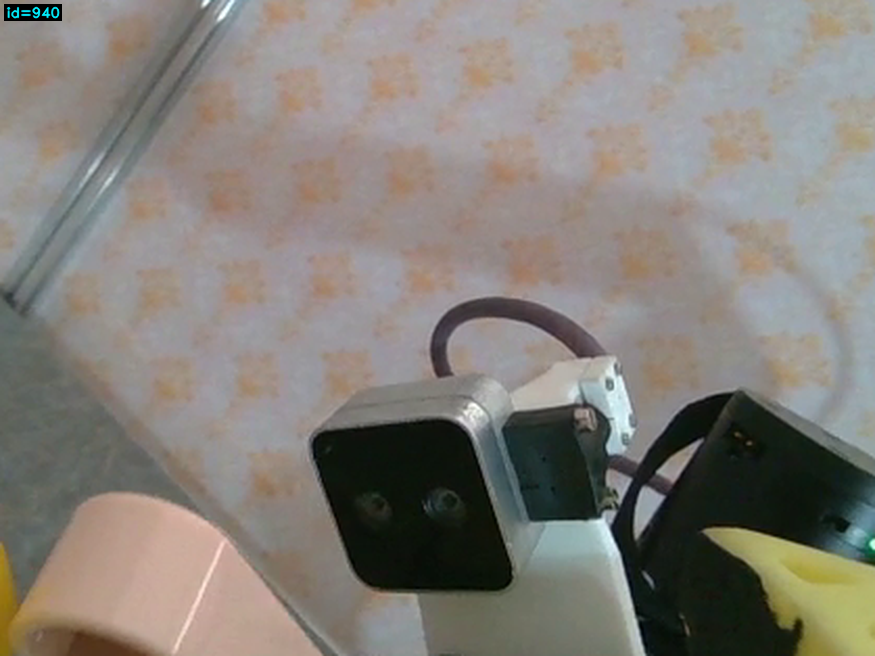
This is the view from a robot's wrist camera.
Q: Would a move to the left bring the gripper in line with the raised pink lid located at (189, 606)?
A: yep
